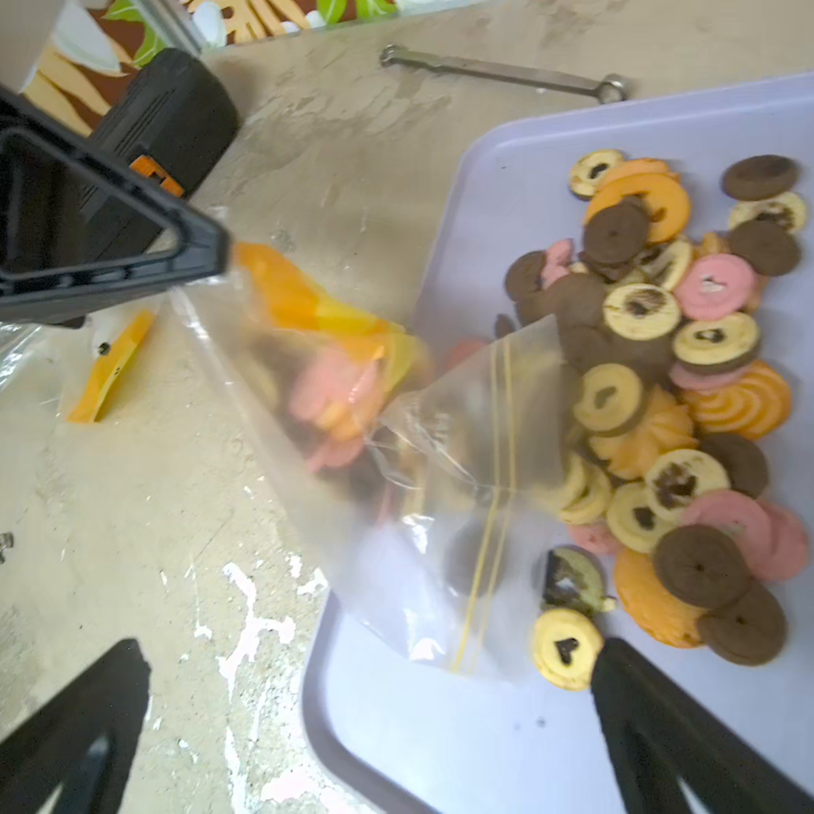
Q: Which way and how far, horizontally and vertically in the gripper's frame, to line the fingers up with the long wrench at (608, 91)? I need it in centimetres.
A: Right: 15.0 centimetres; up: 12.5 centimetres.
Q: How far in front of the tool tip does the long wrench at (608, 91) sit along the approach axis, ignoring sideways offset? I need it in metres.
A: 0.281 metres.
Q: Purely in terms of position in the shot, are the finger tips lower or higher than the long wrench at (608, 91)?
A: Lower.
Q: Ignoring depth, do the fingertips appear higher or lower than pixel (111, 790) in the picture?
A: Higher.
